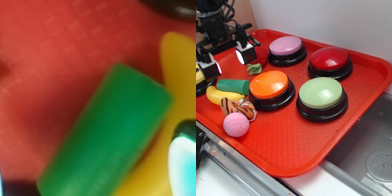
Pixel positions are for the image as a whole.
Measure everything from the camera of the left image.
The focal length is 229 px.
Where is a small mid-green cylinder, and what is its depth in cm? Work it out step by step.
Pixel: (105, 143)
Edges: (73, 127), (133, 166)
Apparent size = sqrt((133 - 73)^2 + (166 - 127)^2) = 72 px
Real size ≈ 2.9 cm
Distance from the camera = focal length * real size / apparent size = 229 * 2.9 / 72 = 9.2 cm
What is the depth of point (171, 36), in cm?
10.5
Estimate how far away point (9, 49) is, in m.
0.11
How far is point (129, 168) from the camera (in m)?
0.09
